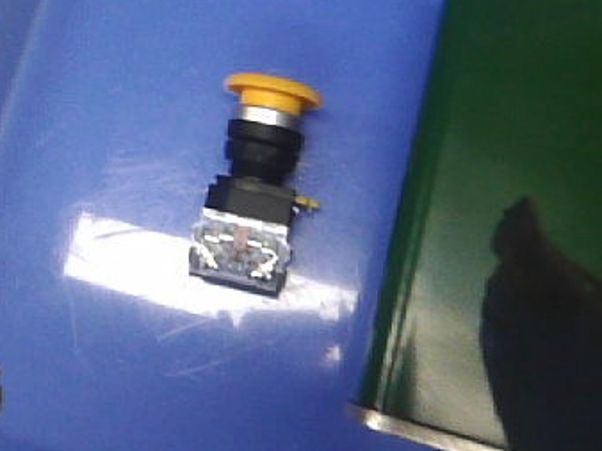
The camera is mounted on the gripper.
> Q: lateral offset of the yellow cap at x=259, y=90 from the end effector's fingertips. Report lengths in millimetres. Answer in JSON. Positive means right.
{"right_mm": 12}
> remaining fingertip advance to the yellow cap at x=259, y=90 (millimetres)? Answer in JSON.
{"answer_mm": 205}
